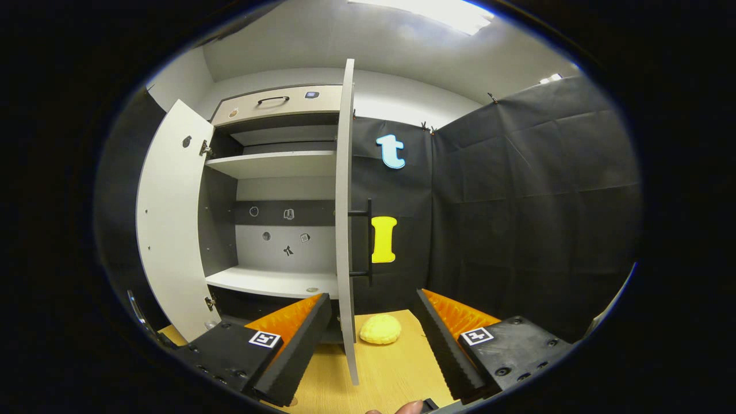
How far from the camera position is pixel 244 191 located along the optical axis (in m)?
0.678

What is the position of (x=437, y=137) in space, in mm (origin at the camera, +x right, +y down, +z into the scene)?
(487, -602, 1154)

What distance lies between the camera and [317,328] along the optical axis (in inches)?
4.00

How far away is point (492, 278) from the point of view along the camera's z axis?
67.7cm

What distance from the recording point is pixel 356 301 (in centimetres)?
101.3

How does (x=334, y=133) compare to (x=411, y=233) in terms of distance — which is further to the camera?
(x=411, y=233)

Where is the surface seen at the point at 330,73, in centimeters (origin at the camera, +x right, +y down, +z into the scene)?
(-44.3, -177.8, 149.9)

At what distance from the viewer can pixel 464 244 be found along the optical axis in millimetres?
887

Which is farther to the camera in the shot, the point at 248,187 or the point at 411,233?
the point at 411,233

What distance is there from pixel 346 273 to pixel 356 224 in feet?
2.743

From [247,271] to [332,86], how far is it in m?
0.852

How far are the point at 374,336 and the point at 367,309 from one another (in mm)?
541

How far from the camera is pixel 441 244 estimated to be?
1.058m

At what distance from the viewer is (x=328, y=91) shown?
488 mm

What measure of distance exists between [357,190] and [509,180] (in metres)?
0.819

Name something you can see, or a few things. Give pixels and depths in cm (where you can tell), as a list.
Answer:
- pale cabinet (276, 172): 64.3 cm
- wooden table (391, 368)
- ceiling light (426, 12)

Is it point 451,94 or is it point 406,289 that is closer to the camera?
point 406,289

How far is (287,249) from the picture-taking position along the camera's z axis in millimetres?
703
